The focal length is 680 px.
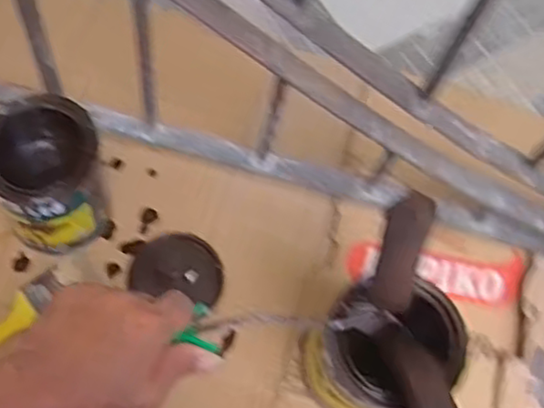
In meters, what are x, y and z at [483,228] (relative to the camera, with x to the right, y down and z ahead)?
(0.202, 0.023, 0.690)

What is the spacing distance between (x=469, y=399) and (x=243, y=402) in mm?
208

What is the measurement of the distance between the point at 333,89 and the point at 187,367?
259 millimetres

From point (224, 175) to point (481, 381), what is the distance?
1.045 feet

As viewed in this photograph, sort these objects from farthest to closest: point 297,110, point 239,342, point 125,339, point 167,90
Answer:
point 167,90 → point 297,110 → point 239,342 → point 125,339

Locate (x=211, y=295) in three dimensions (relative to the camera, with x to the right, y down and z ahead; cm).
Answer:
(-6.0, 9.1, 67.3)

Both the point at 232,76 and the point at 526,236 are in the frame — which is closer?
the point at 526,236

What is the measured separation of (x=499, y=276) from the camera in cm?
71.1

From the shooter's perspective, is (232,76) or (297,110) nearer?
(297,110)

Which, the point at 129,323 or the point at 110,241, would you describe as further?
the point at 110,241

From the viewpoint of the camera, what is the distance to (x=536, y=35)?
0.890 meters

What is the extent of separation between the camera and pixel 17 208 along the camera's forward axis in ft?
1.903

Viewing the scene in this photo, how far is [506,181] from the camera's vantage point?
60.8 centimetres

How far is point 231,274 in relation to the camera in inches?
26.88

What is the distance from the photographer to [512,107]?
796mm

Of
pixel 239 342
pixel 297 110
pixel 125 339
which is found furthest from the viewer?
pixel 297 110

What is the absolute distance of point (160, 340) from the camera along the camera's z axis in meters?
0.433

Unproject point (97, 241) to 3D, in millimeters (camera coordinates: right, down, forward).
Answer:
(-179, 39, 682)

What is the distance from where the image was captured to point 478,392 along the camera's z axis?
66.0 centimetres

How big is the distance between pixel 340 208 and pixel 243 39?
26.3 centimetres

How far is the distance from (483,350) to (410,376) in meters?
0.199

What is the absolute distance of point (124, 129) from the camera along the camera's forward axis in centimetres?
69.2

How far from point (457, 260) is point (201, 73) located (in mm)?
391
